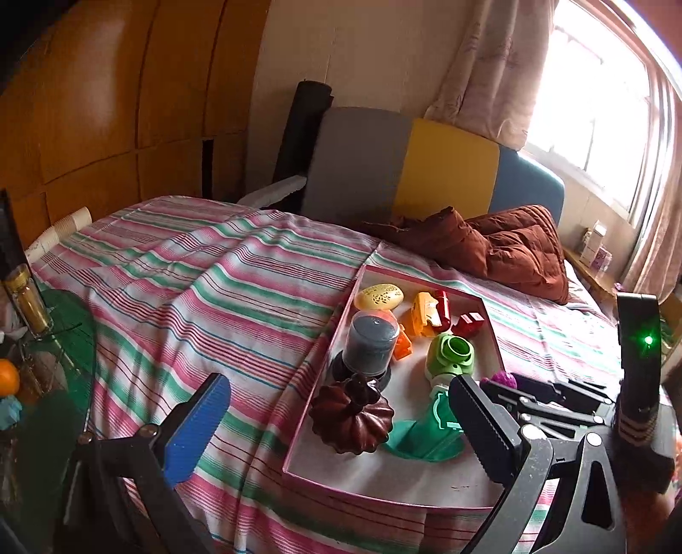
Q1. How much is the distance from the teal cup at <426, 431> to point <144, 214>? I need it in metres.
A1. 0.744 m

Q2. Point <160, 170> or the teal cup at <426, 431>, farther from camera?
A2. point <160, 170>

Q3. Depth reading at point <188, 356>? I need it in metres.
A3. 0.231 m

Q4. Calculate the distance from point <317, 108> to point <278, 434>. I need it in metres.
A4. 1.237 m

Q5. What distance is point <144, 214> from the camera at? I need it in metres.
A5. 0.522 m

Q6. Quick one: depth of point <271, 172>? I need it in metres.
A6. 1.326 m

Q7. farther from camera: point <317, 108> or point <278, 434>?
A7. point <317, 108>

